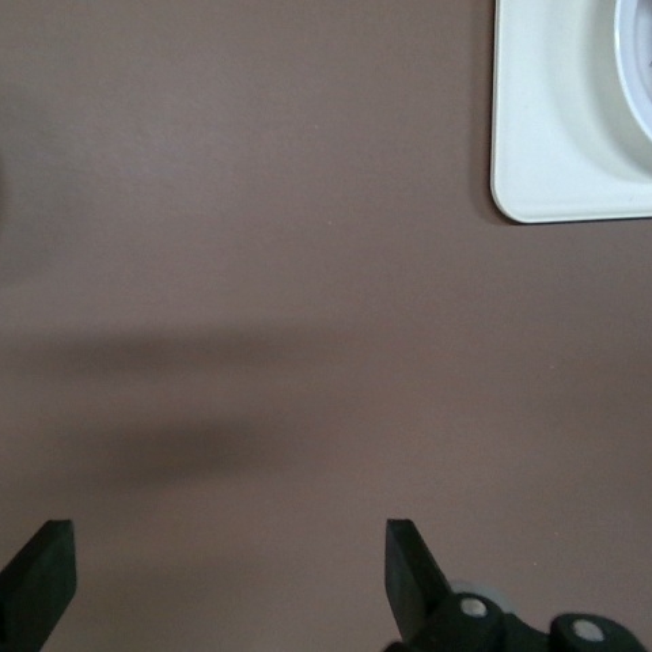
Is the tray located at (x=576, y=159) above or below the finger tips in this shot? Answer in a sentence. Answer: In the shot, the tray located at (x=576, y=159) is above the finger tips.
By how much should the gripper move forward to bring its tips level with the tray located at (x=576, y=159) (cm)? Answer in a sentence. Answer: The axial distance from the jaws to the tray located at (x=576, y=159) is 27.5 cm.
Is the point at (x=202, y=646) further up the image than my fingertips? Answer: No.
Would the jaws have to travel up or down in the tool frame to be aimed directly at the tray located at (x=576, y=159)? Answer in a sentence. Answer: For pointing at the tray located at (x=576, y=159), the required vertical shift in the gripper's frame is up.
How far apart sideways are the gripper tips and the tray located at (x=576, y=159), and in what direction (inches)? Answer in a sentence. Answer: The side offset from the fingertips to the tray located at (x=576, y=159) works out to 10.3 in right.
